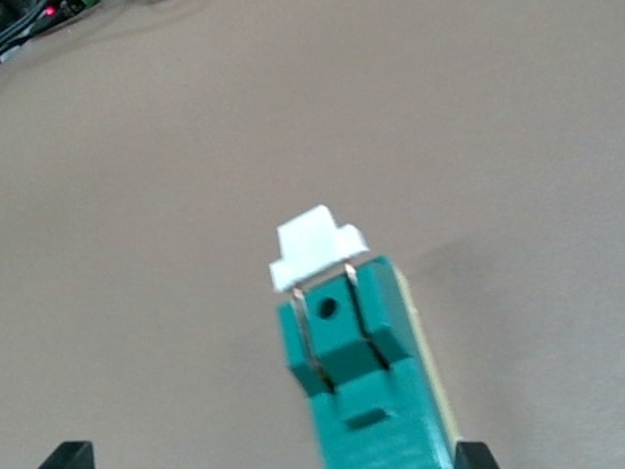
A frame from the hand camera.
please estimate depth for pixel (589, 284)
Approximately 229 mm.
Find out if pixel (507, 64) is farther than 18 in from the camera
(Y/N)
N.
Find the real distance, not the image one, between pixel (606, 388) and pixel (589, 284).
Approximately 41 mm.
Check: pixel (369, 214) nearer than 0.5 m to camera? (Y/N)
Y.
